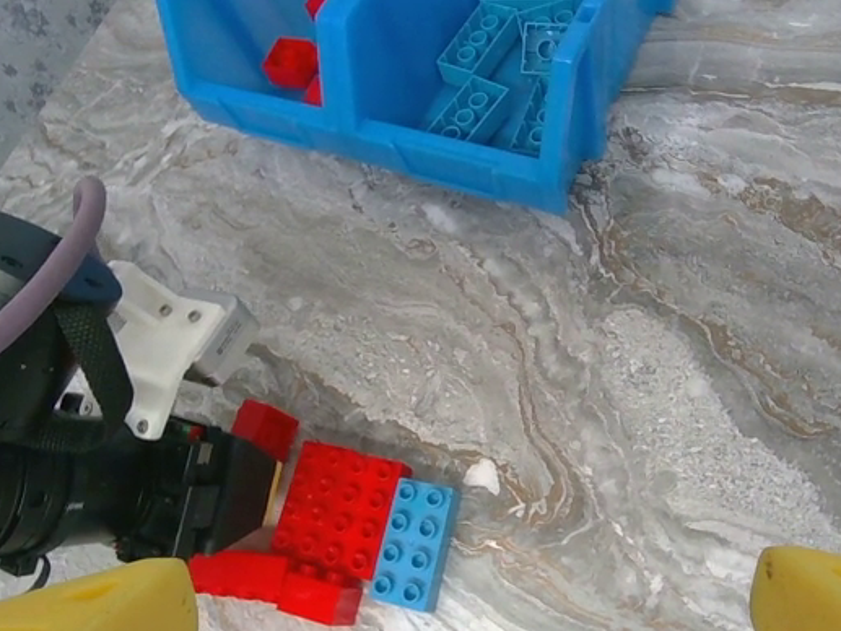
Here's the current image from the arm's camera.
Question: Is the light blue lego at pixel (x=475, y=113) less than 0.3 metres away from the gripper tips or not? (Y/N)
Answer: N

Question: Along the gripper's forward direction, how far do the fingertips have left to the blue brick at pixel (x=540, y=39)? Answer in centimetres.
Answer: 42.3 centimetres.

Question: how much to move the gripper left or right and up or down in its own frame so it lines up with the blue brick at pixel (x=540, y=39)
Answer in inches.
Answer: To line the gripper up with the blue brick at pixel (x=540, y=39) in its own frame, it should move 2.1 inches right and 2.9 inches up.

